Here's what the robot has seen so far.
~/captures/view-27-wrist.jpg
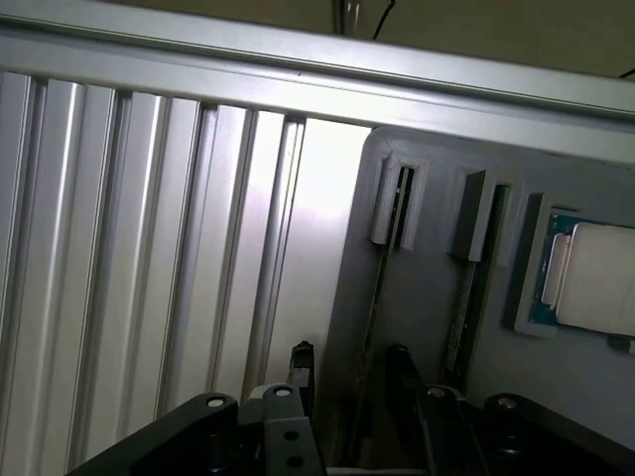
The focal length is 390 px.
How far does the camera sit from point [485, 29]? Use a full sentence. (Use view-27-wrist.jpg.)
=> Looking through the camera, point [485, 29] is about 99.9 centimetres away.
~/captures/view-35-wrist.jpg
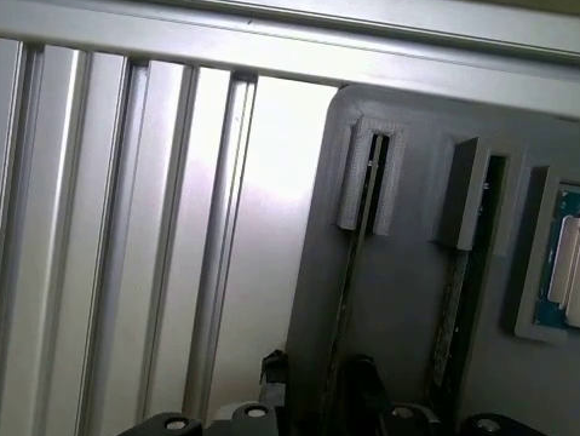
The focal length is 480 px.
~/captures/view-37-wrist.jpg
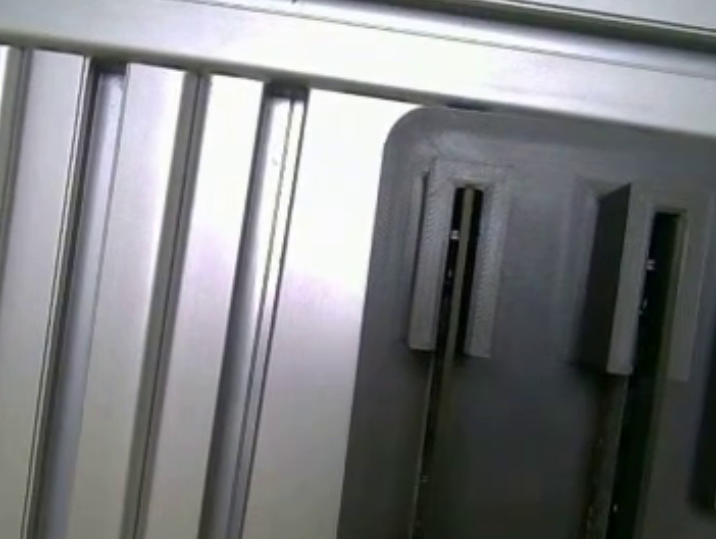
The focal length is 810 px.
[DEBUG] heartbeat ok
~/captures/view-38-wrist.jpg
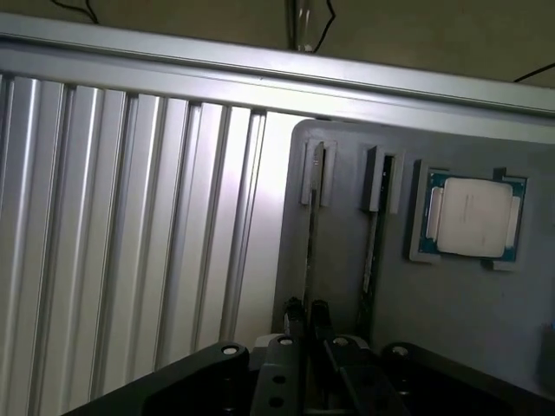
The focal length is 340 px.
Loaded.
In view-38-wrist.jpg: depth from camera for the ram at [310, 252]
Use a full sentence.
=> The depth of the ram at [310, 252] is 20.7 centimetres.
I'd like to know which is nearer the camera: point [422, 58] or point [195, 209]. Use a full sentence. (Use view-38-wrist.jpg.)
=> Checking point [422, 58] against point [195, 209], the one with less depth is point [195, 209].
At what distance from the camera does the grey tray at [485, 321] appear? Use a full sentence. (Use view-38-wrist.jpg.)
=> From where the picture was taken, the grey tray at [485, 321] is about 20.5 centimetres away.
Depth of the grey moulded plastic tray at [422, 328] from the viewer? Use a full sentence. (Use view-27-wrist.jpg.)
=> Seen from the camera, the grey moulded plastic tray at [422, 328] lies at a depth of 16.9 centimetres.
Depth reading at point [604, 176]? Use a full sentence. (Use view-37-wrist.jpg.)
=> The z-distance from the camera to point [604, 176] is 17.4 centimetres.
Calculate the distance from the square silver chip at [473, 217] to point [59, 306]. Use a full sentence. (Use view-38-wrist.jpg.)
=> distance from the square silver chip at [473, 217] to point [59, 306] is roughly 26.0 centimetres
